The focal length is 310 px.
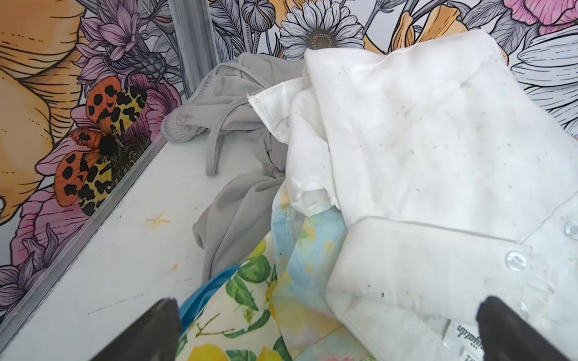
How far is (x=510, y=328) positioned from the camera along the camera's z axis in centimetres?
7.8

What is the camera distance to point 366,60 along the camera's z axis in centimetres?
24.9

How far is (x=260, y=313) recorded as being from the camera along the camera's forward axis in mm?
200

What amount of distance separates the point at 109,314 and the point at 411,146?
0.267 m

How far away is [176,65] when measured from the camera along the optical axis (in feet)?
1.552

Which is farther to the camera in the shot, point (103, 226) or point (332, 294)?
point (103, 226)

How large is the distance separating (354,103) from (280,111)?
0.188 feet

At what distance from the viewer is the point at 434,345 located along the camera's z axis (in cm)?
17.7

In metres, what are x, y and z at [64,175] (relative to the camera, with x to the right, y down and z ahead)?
(-0.222, -0.008, 0.346)

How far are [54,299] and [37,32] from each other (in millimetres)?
209

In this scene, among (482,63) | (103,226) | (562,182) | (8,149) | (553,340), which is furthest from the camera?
(103,226)

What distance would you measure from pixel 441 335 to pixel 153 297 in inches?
8.89

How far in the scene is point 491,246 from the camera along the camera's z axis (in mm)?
171

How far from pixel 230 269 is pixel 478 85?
0.220m

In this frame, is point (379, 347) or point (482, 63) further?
point (482, 63)

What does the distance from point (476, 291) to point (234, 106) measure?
0.289 meters

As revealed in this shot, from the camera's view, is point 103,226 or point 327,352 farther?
point 103,226

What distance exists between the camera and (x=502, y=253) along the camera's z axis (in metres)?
0.170

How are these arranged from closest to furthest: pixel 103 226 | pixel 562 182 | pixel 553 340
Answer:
1. pixel 553 340
2. pixel 562 182
3. pixel 103 226

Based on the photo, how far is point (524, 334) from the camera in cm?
7.3

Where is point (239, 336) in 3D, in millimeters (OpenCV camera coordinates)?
(-26, 81, 192)

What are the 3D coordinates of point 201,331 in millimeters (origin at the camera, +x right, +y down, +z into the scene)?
(-47, 78, 192)

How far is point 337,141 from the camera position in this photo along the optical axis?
0.205 meters
